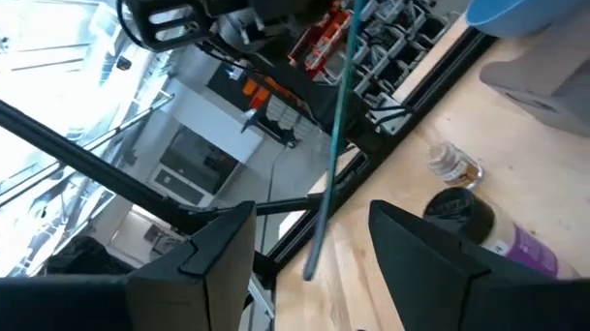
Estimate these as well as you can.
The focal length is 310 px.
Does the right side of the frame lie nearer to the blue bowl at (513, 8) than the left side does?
yes
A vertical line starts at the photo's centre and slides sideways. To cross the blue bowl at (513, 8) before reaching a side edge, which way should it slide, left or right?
right
